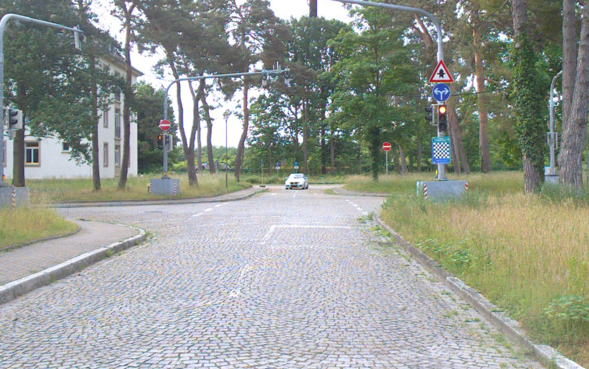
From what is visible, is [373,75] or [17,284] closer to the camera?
[17,284]

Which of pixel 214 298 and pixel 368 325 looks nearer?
pixel 368 325

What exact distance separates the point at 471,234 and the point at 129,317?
497cm

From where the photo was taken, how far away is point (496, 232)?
1039cm

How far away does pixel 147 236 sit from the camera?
1868 centimetres

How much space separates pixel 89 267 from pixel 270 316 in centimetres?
599

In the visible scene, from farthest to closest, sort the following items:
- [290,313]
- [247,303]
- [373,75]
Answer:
[373,75], [247,303], [290,313]

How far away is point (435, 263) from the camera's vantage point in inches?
472

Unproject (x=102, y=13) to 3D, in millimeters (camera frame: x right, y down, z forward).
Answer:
(-10750, -9094, 40506)

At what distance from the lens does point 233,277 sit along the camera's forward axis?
10.5 meters

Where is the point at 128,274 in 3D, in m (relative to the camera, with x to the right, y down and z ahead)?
(-2.60, 1.34, 11.41)

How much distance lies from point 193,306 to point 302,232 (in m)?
9.59

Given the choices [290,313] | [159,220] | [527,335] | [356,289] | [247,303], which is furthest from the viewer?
[159,220]

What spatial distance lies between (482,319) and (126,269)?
21.2ft

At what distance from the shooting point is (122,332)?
7.18 m

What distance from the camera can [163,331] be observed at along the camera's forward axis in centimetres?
692

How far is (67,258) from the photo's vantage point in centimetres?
1278

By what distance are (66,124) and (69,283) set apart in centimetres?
2525

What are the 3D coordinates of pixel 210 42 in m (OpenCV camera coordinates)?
(-5.14, -8.29, 44.16)

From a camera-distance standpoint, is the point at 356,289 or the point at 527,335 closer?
the point at 527,335

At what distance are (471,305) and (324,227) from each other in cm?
1108

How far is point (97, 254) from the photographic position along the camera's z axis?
13.7 m

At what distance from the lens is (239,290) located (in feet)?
30.7
